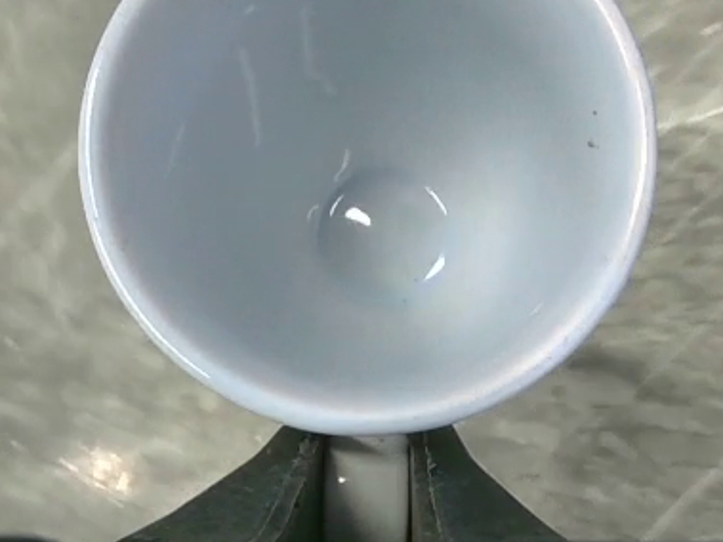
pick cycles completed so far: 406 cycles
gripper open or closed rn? It's at least partly open, with a visible gap between the two dark fingers.
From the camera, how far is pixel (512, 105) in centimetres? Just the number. 13.5
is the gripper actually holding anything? Can't tell for sure, since the rim of the cup hides the fingertips and any grip on it.
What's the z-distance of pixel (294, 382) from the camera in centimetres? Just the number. 11.4
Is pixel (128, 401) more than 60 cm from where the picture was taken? no
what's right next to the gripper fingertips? A pale bluish-white cup is right next to the fingertips.
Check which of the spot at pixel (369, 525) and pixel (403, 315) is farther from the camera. pixel (403, 315)
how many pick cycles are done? 406 cycles are done so far.
